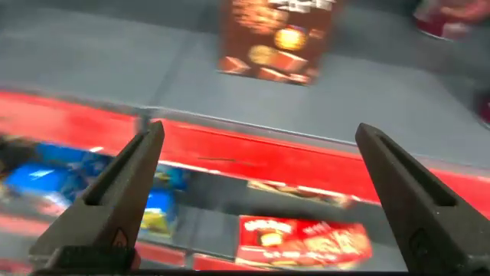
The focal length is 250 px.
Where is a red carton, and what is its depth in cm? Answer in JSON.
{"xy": [279, 241], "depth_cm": 43.0}
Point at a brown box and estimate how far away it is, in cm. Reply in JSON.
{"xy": [276, 30], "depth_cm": 20.3}
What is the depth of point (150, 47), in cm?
26.3
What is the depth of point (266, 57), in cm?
22.2
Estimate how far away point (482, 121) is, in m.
0.224
